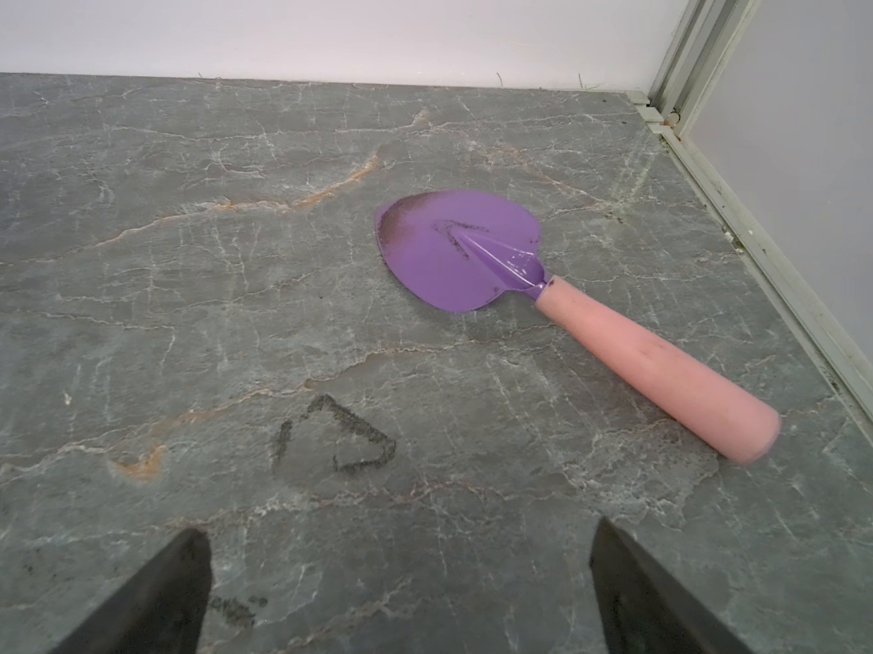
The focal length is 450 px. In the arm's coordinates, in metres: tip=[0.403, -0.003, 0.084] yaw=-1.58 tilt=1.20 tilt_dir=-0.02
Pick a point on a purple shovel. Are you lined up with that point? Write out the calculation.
Purple shovel: at (458, 248)
Going straight down, the gripper lands at: (393, 618)
Error right in the picture ≈ 0.032 m
Error up in the picture ≈ 0.140 m
Picture right, in the arm's axes = (cos(yaw), sin(yaw)) = (cos(-1.58), sin(-1.58)) = (-0.009, -1.000)
Picture up, in the arm's axes = (-sin(yaw), cos(yaw)) = (1.000, -0.009)
Move = error right × picture right + error up × picture up = 0.032 × (-0.009, -1.000) + 0.140 × (1.000, -0.009) = (0.140, -0.033) m
Goal = tip + move = (0.403, -0.003) + (0.140, -0.033) = (0.543, -0.036) m
Distance to move = √(0.140² + (-0.033)²) = 0.144 m
Lined up (within 0.02 m)? 0.144 ≥ 0.02, so no
